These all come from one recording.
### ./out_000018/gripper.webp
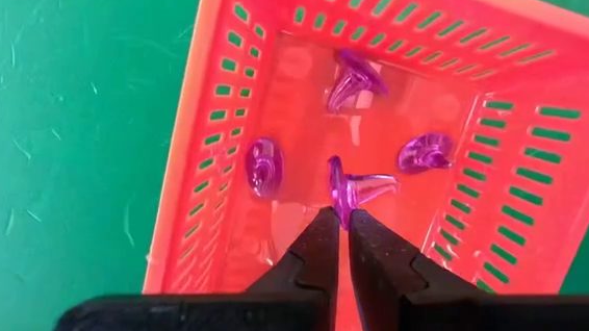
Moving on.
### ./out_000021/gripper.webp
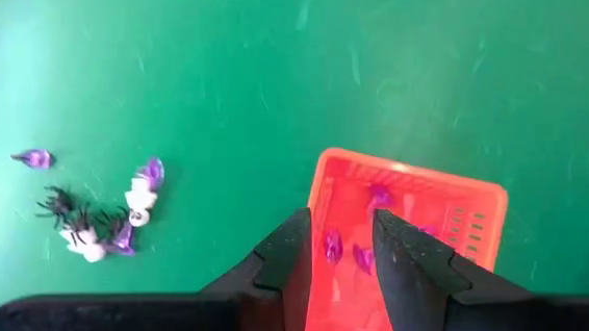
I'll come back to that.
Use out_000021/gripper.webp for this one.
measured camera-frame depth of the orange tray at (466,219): 22.0 centimeters.
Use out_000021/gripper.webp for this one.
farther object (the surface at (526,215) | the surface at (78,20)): The surface at (78,20).
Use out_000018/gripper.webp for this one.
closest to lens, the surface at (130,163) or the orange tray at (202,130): The orange tray at (202,130).
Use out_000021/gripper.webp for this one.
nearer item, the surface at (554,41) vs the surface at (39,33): The surface at (554,41).
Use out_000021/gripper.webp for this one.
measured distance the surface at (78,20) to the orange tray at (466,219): 33.6 centimeters.
